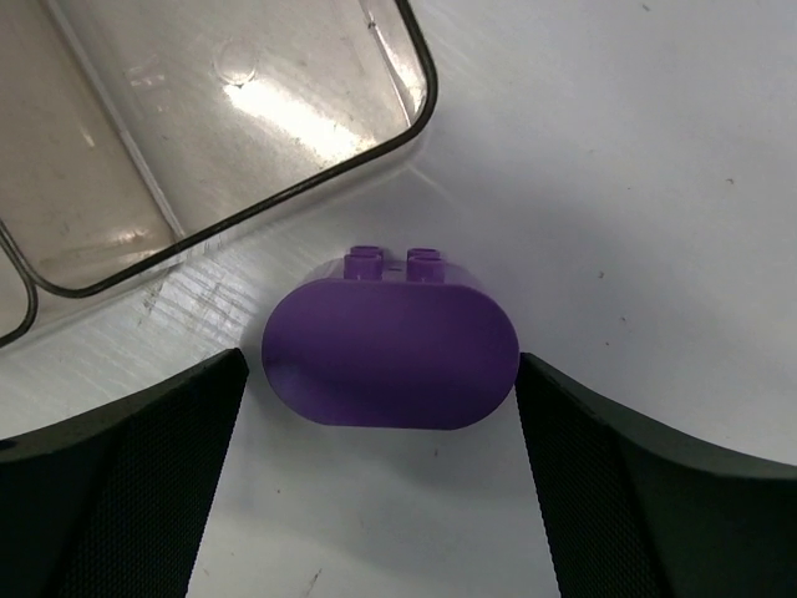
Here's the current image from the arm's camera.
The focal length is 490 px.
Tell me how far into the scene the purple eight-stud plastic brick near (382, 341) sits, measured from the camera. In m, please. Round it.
0.12 m
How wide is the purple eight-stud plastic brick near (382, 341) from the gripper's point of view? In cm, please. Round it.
6 cm
